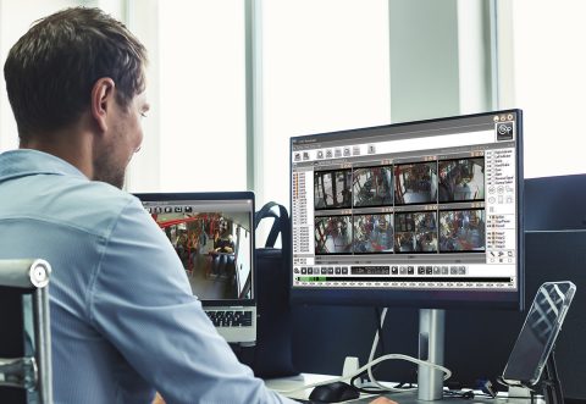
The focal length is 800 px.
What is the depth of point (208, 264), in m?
1.88
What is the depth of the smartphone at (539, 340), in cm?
118.1
